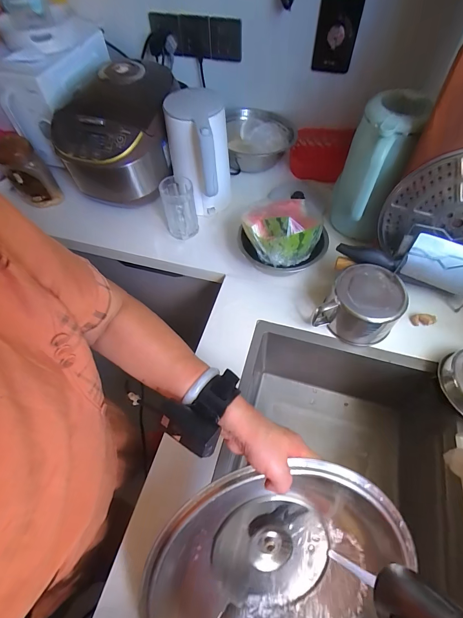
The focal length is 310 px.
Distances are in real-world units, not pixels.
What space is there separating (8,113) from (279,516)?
3.507 feet

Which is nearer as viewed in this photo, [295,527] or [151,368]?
[151,368]

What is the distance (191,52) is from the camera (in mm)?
844

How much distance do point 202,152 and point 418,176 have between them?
16.08 inches

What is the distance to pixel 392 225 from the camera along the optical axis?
24.08 inches

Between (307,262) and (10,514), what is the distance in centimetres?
59.5

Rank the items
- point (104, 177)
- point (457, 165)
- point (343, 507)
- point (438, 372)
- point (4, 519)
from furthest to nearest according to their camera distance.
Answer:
1. point (104, 177)
2. point (438, 372)
3. point (457, 165)
4. point (343, 507)
5. point (4, 519)

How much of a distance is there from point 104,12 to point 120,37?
0.071 metres

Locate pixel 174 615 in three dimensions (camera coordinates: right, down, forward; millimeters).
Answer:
(-68, 367, 369)

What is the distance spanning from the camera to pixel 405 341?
1.983 ft

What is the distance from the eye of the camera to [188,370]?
1.165ft

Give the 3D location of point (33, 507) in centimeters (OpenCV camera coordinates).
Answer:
(-15.9, 16.0, 24.8)

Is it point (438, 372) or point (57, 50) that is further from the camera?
point (57, 50)

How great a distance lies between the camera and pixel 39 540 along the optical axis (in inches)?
10.36

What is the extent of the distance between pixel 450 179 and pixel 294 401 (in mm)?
549

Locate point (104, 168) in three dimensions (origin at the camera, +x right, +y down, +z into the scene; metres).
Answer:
(-0.286, -0.318, 0.696)

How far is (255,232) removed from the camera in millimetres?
614

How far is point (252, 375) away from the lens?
0.604 meters

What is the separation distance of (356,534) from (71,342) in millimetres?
437

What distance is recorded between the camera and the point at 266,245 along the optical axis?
0.616 meters

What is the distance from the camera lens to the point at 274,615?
0.420 metres

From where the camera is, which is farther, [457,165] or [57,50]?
[57,50]

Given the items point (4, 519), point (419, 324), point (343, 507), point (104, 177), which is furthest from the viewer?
point (104, 177)
